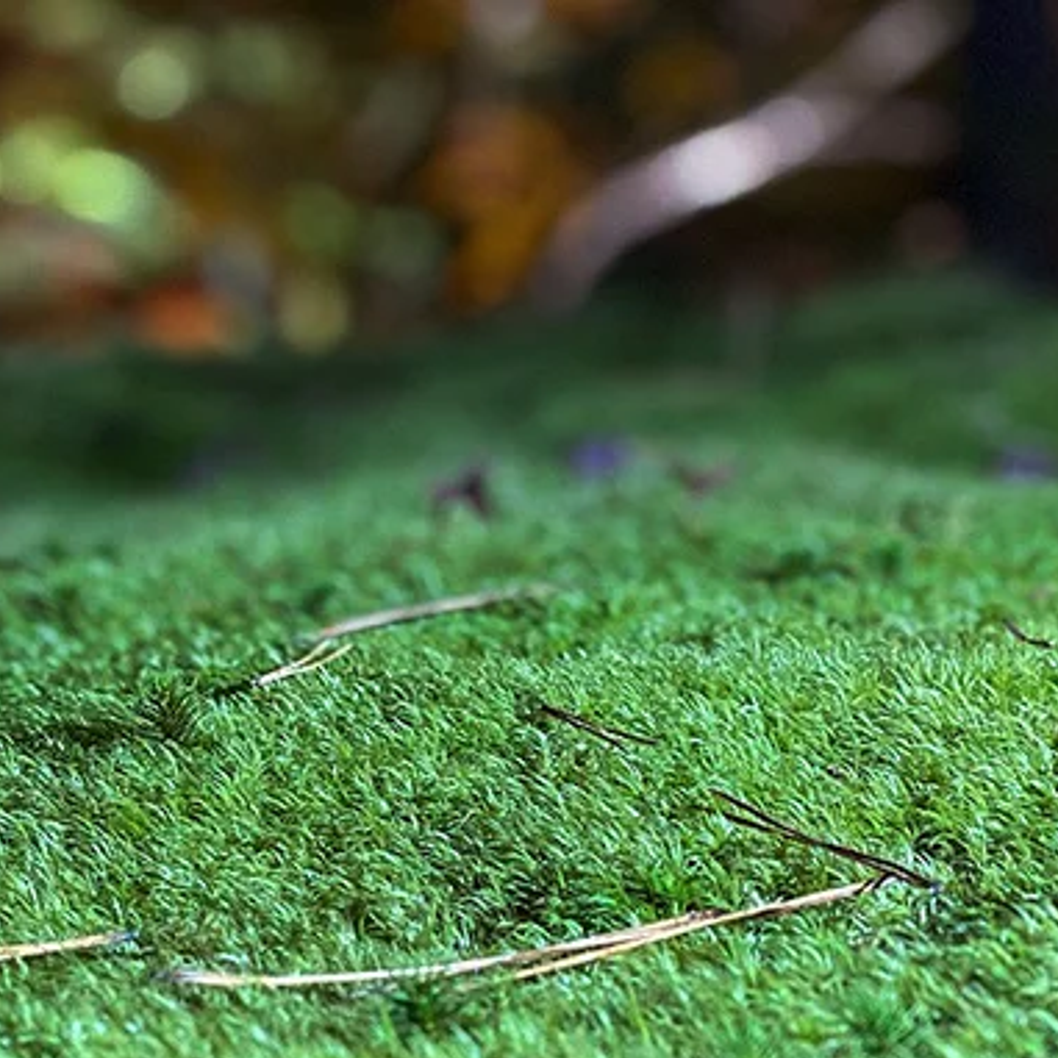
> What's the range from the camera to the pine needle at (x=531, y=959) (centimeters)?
27.8 centimeters
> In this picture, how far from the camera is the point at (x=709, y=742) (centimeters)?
31.2 centimeters
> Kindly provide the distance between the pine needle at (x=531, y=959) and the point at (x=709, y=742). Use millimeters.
52 millimeters
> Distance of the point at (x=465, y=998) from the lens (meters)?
0.273 meters
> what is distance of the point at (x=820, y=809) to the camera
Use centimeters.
29.8 centimeters
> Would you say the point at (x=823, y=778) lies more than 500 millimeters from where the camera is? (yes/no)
no
